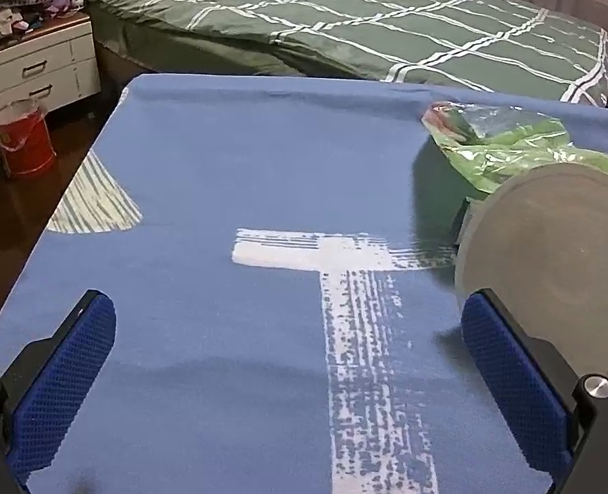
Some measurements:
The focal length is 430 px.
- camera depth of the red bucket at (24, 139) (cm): 133.3
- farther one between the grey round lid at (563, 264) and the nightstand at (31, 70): nightstand
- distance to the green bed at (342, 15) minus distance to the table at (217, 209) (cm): 94.5
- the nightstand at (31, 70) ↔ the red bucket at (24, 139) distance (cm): 29.6
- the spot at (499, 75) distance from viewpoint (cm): 87.3
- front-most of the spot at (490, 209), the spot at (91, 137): spot at (490, 209)
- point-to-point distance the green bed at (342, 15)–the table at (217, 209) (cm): 118.6
